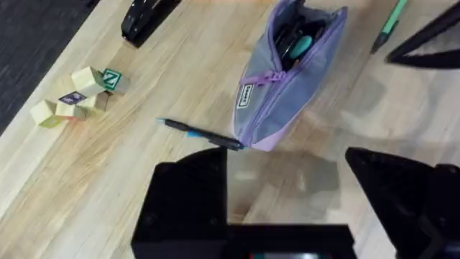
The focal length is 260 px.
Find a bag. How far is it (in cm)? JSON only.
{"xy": [277, 91], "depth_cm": 31.2}
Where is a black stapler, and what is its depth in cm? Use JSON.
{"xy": [149, 11], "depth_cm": 41.7}
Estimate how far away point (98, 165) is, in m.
0.41
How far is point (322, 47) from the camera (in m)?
0.32
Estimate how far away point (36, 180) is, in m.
0.41
